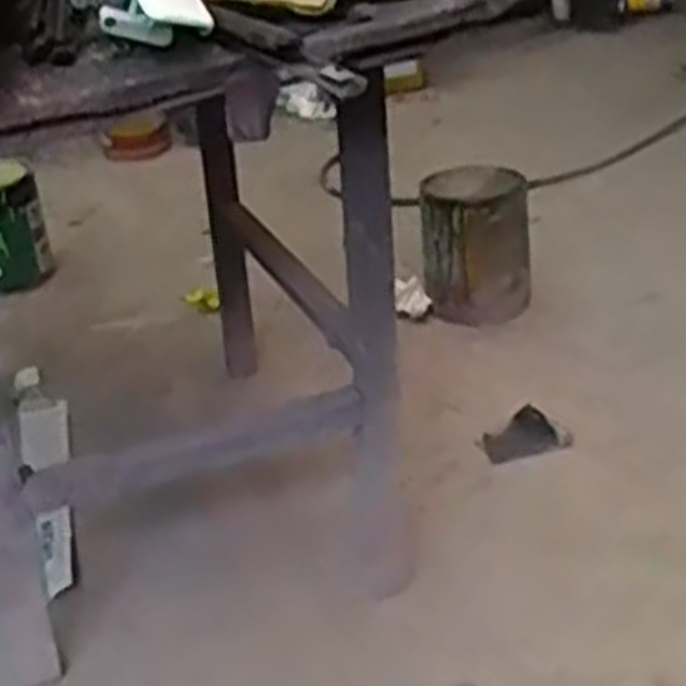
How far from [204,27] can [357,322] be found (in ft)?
1.364

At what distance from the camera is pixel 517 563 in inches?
53.08

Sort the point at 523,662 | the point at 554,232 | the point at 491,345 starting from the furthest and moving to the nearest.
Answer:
the point at 554,232
the point at 491,345
the point at 523,662

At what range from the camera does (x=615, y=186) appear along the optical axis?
2.442 m

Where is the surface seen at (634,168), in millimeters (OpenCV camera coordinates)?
(606, -364, 2522)

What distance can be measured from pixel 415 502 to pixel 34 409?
2.044 feet

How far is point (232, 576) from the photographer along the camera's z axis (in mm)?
1389

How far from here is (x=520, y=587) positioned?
4.328 feet

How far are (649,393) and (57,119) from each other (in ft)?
3.423

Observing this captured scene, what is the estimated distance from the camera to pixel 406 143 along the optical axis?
9.273 feet

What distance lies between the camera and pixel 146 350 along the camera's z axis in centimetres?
179.4

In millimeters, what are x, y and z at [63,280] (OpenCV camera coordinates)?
(-501, -112, 2108)

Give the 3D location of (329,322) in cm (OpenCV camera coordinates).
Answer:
(-1.5, -2.3, 127.4)

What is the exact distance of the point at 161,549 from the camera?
55.65 inches

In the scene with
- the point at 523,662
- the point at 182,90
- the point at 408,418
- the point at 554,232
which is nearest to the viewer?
the point at 182,90

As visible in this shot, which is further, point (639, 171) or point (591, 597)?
point (639, 171)

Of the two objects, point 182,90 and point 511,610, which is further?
point 511,610

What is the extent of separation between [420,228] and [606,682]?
3.077 ft

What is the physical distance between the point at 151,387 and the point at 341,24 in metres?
0.884

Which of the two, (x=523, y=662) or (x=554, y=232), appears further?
(x=554, y=232)

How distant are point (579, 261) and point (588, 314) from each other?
0.205m

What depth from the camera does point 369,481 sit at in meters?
1.340

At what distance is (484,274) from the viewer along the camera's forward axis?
1898 millimetres
